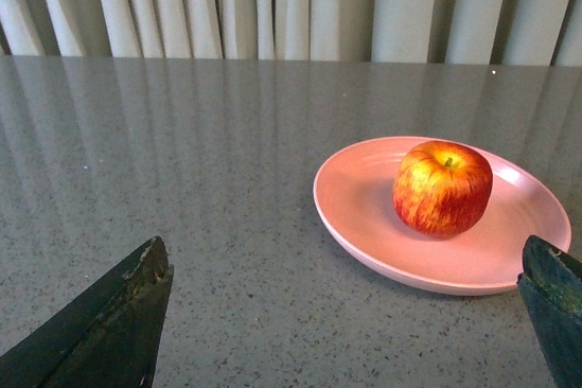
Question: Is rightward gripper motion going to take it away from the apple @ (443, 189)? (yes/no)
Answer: No

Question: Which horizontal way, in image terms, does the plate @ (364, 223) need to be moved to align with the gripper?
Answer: Left

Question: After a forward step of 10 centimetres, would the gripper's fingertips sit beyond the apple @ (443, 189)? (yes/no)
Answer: No

